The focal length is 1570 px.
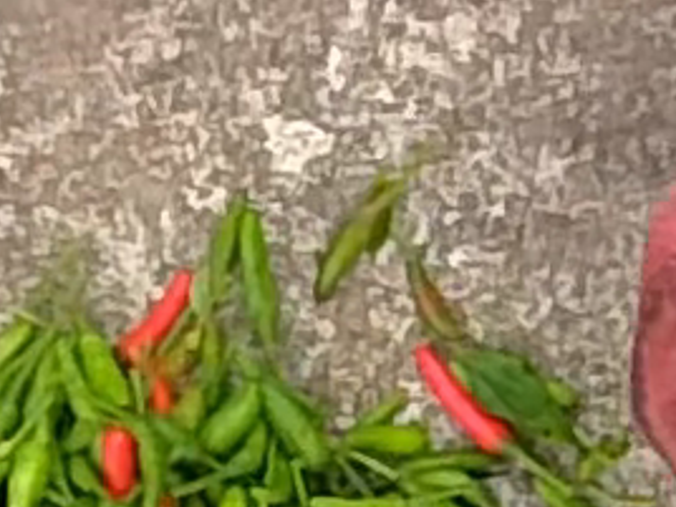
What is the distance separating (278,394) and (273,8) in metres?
0.119

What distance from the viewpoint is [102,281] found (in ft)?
1.596

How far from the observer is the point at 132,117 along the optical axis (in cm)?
48.5

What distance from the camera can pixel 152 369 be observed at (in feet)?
1.552

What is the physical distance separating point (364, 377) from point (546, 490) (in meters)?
0.065

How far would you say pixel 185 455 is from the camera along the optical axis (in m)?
0.461

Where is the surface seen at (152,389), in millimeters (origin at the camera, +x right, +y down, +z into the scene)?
(-55, 41, 471)

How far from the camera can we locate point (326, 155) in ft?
1.599

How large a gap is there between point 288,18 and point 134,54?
49mm

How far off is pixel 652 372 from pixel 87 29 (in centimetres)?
21.3

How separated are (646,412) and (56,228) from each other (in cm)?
20.3

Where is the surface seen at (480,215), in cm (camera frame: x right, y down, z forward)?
(4.4, -1.2, 48.9)

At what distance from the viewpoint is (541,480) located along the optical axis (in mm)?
480

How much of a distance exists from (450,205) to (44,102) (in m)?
0.130

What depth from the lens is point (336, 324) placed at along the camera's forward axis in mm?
487

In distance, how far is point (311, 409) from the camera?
0.475 metres

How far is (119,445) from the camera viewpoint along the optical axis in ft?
1.501

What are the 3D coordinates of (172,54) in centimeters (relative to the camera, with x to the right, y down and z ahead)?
(-5.1, -6.2, 48.5)
